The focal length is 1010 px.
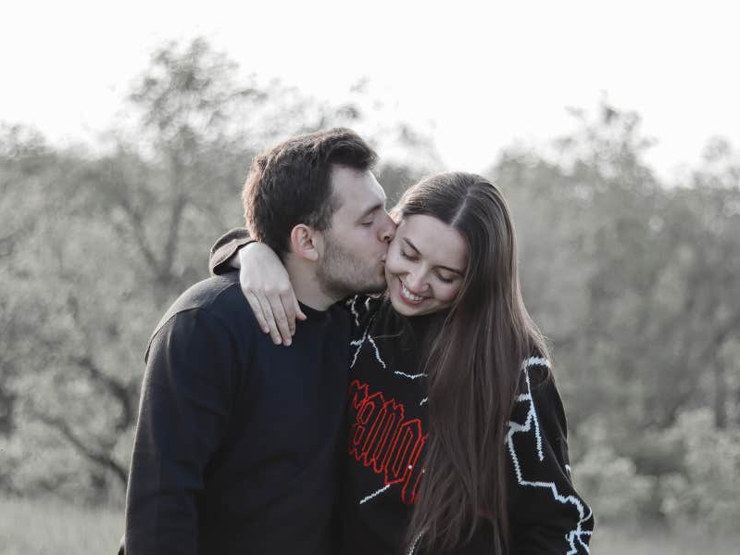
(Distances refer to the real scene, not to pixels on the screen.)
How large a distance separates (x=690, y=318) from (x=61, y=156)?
1643cm

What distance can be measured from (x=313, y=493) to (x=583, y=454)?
1782 centimetres

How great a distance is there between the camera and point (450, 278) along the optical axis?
3093 millimetres

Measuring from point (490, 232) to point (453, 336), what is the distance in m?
0.34

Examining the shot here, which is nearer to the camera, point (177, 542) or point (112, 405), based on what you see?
point (177, 542)

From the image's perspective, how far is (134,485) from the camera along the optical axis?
267cm

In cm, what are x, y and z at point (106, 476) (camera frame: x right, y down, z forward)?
(-410, 310, 1586)

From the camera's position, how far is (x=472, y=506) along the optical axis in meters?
2.85

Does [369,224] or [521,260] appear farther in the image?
[521,260]

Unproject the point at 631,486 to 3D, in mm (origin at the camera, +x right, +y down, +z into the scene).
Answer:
(4288, 3436, 16552)

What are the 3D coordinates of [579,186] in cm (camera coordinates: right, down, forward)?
(528, -229, 2545)

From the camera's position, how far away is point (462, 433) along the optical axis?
2.89m

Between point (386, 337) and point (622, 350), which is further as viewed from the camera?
point (622, 350)

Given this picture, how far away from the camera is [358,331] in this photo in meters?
3.27

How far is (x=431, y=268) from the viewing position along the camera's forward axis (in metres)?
3.06

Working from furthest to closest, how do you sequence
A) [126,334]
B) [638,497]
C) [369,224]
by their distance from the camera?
1. [638,497]
2. [126,334]
3. [369,224]

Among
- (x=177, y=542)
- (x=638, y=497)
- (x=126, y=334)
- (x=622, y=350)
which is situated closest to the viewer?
(x=177, y=542)

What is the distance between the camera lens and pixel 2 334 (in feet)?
48.2

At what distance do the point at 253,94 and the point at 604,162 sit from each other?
1341 cm

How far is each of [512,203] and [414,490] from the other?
19626 mm

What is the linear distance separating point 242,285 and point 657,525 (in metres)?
15.5

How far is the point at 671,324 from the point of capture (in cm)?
2537

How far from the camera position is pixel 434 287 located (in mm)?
3075
